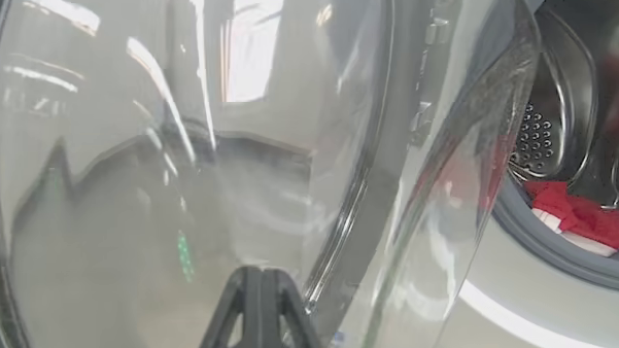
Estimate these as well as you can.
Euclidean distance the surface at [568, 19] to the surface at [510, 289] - 39 centimetres
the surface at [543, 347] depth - 46 centimetres
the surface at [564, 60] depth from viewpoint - 69 centimetres
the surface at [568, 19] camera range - 67 centimetres
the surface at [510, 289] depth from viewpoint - 47 centimetres
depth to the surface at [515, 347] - 47 centimetres
